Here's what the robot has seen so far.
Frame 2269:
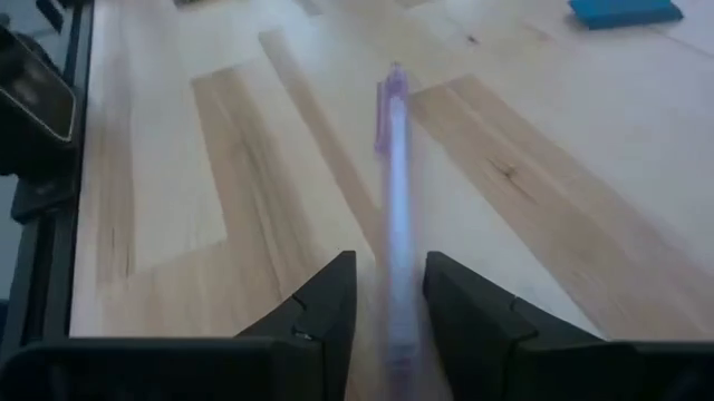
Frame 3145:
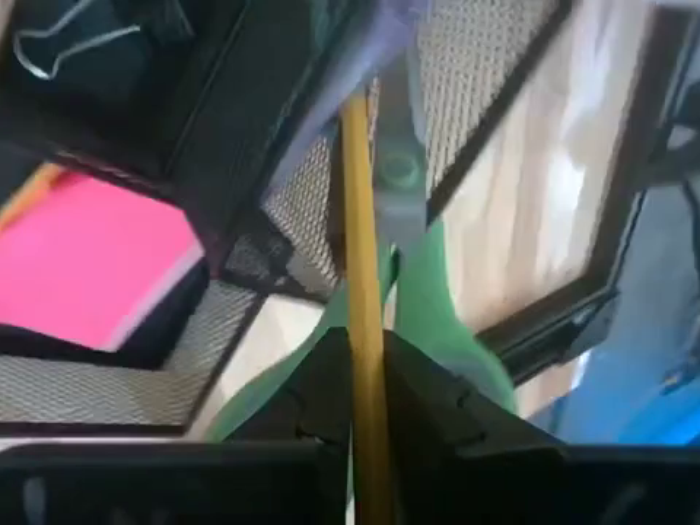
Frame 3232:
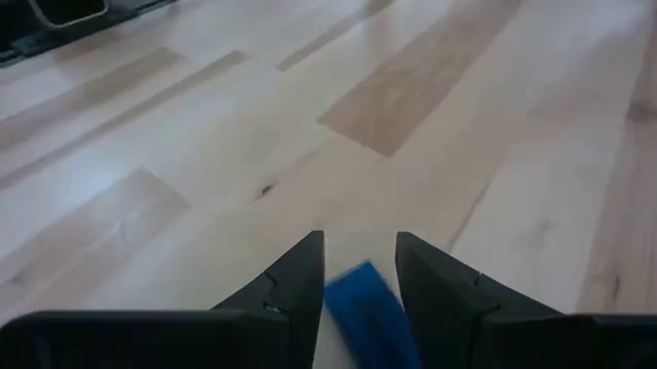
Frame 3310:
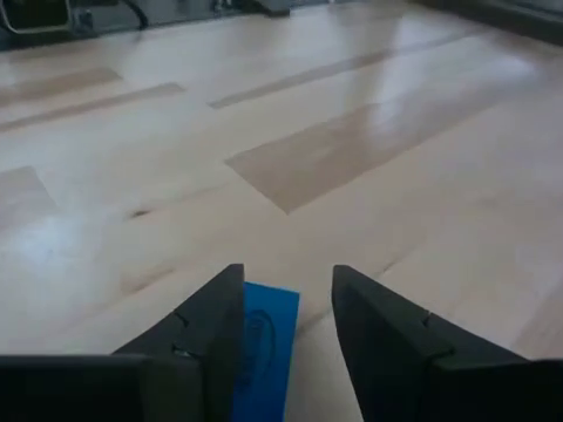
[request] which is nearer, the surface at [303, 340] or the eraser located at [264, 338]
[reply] the eraser located at [264, 338]
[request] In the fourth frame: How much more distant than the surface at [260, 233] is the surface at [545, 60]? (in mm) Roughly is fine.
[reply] about 245 millimetres
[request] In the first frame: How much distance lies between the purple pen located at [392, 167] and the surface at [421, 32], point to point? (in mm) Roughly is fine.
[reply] about 93 millimetres
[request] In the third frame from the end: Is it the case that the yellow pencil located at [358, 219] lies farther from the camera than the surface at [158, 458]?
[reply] yes
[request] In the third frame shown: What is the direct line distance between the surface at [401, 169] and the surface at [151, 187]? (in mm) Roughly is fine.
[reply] about 115 millimetres
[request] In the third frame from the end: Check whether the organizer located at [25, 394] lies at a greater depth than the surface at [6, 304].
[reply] yes
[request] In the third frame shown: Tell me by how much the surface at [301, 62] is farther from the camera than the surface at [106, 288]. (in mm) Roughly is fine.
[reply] about 103 millimetres
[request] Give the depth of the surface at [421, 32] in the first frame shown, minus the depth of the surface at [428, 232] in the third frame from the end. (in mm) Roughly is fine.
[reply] 62 millimetres
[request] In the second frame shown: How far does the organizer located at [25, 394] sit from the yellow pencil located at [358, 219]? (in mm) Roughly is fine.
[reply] about 202 millimetres
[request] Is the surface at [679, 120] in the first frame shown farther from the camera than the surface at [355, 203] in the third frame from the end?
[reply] yes
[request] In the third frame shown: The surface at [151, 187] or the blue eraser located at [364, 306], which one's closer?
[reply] the blue eraser located at [364, 306]
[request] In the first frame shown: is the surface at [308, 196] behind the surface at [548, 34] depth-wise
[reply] no
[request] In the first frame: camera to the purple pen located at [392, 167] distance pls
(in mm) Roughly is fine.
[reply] about 136 millimetres
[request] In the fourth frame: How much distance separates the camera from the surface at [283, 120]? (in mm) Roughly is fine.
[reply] about 228 millimetres
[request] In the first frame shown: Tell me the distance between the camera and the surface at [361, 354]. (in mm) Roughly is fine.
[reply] about 100 millimetres
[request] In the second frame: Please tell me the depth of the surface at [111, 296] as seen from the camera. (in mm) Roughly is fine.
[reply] about 199 millimetres
